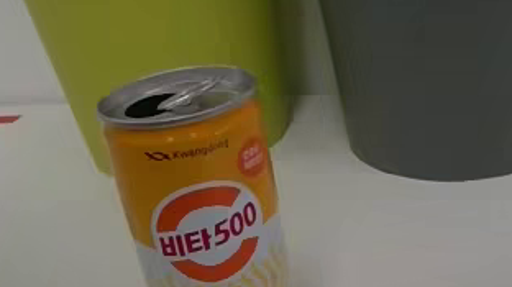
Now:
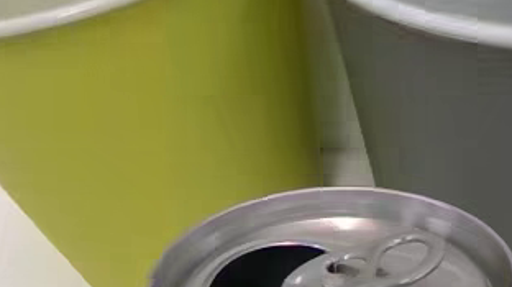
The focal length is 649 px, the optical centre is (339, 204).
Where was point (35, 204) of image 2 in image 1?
[59, 6]
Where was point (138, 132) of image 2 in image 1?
out of view
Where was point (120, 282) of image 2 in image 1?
hidden
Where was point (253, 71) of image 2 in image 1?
out of view
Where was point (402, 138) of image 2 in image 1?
out of view
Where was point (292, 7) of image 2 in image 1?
out of view
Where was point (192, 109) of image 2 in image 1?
out of view
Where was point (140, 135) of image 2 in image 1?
out of view
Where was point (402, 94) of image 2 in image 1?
out of view
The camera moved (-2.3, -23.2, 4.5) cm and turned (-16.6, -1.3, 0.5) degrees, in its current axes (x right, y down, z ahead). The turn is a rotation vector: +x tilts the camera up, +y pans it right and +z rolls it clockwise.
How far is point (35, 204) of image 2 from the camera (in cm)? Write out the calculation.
Same point in image 1: (59, 6)
Lens distortion: small
Without the rotation = (59, 6) rotated by (16.6, 1.3, -0.5) degrees = (34, -220)
Disparity in y = -220 - 204 = -424 px
Pixels from centre = -220 - 204 = -424 px
Depth = (focal length * move down - pixels from centre * move ahead) / disparity = (649 * (-23.2) - (-424) * 4.5) / (-424) = (-15056.8 - (-1908)) / (-424) = -13148.8 / (-424) = 31.0 cm
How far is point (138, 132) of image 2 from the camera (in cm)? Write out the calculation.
Same point in image 1: out of view, so can't triangulate
Depth ~ 26.7 cm
